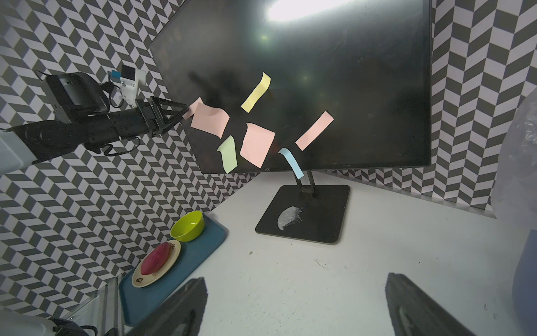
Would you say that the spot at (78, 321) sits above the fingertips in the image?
no
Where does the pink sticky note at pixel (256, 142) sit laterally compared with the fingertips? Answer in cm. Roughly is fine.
left 6 cm
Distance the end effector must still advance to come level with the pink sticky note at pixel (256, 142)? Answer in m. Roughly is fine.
0.33 m
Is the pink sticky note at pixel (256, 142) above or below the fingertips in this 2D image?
above
